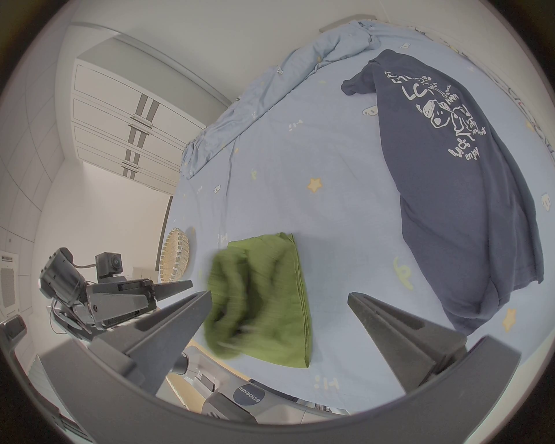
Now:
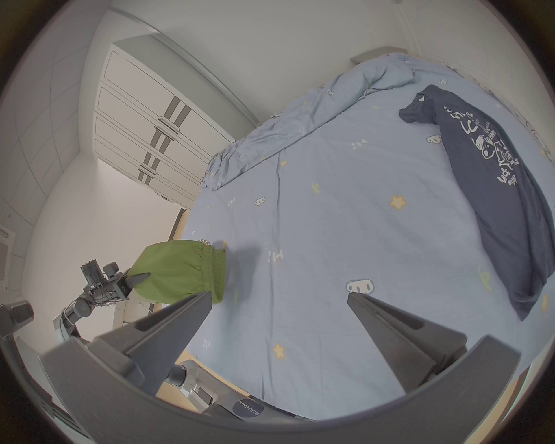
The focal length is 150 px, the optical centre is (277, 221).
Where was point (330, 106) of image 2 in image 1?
[279, 86]
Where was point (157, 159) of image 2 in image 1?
[137, 155]
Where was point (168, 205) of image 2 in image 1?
[156, 194]
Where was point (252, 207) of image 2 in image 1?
[211, 195]
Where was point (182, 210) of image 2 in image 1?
[171, 197]
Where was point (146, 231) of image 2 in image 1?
[140, 223]
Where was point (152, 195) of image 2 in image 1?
[140, 188]
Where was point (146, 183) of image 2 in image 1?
[132, 177]
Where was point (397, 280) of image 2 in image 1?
[301, 262]
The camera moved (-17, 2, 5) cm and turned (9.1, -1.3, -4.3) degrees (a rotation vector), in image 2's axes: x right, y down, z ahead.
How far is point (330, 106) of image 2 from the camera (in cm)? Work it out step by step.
In image 1: (279, 86)
Lens distortion: too large to triangulate
Estimated depth ~ 53.1 cm
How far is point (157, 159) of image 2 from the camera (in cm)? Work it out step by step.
In image 1: (137, 155)
Lens distortion: too large to triangulate
Estimated depth ~ 136.1 cm
